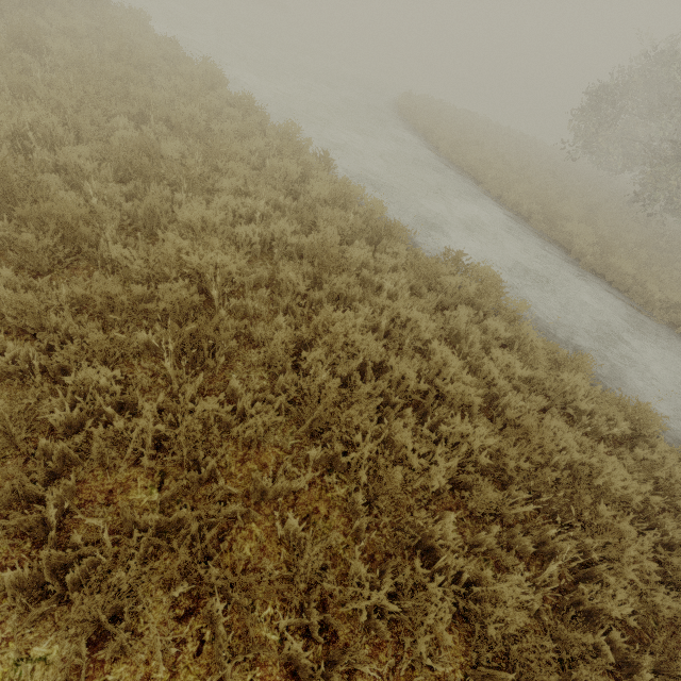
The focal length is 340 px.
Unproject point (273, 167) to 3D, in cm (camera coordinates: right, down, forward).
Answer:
(-133, -345, 679)

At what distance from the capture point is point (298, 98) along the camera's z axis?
47.6ft

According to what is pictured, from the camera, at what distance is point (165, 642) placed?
2.08m

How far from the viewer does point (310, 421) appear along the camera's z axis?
344 cm

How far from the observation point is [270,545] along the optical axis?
2.78 meters

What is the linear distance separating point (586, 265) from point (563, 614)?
429 inches

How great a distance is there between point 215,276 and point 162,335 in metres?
1.26

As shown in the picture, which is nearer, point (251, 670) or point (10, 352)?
point (251, 670)

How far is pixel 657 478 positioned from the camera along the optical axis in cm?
439

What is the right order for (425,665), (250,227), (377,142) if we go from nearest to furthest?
(425,665) < (250,227) < (377,142)

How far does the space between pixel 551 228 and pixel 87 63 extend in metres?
14.0

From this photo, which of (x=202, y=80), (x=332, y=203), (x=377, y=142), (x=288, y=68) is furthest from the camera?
(x=288, y=68)

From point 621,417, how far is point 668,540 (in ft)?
5.43

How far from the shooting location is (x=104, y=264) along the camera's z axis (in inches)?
166

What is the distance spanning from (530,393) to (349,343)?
10.1 feet

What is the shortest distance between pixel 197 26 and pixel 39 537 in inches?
988

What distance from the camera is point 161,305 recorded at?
339cm

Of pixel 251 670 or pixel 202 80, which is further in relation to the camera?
pixel 202 80

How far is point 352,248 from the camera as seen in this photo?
19.9 ft

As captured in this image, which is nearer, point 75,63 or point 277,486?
point 277,486

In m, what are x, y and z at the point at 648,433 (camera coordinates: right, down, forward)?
(4.64, 1.40, 5.12)

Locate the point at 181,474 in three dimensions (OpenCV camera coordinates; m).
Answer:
(-1.36, 1.15, 2.92)
